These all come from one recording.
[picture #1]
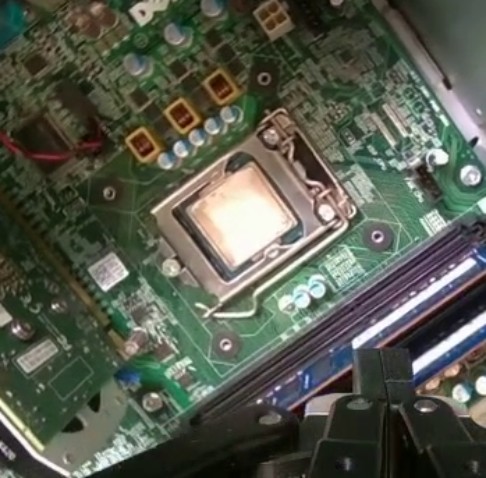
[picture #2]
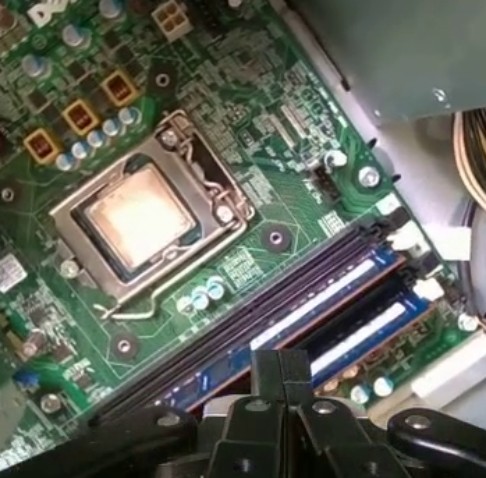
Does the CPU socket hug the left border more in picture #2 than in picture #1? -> Yes.
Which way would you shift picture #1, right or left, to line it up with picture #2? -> Left.
